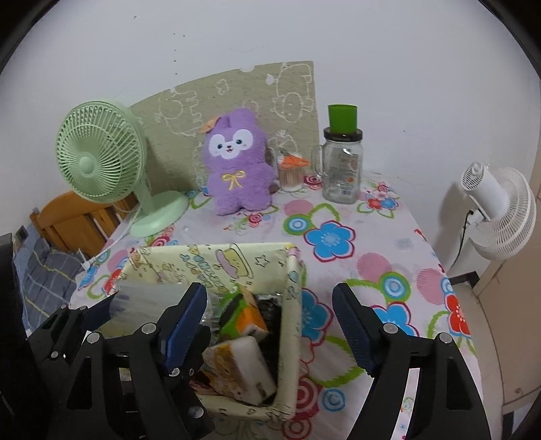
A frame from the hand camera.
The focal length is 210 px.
[INFO] the surface at (384, 264) to the white sponge at (243, 369) dist: 24 centimeters.
[INFO] depth reading for the white sponge at (243, 369): 12 centimeters.
[INFO] the orange-green sponge at (247, 315) z distance from camera: 17 centimeters.
[INFO] distance between the surface at (261, 227) and the orange-green sponge at (247, 315): 21 centimeters.
[INFO] estimated depth of the purple plush at (237, 162): 37 centimeters.
[INFO] farther target (the surface at (336, 335), the green fan at (101, 152)): The green fan at (101, 152).
[INFO] estimated depth of the surface at (270, 85): 36 centimeters.
[INFO] 3D distance between the surface at (336, 335) and the surface at (330, 95): 45 centimeters.
